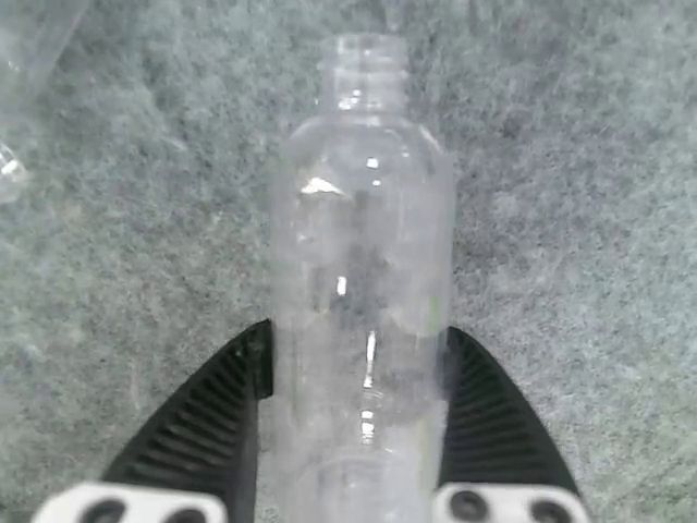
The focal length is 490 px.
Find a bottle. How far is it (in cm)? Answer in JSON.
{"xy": [364, 191], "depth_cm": 12.9}
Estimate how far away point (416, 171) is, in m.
0.13
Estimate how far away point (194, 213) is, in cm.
13.8
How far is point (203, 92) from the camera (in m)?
0.13
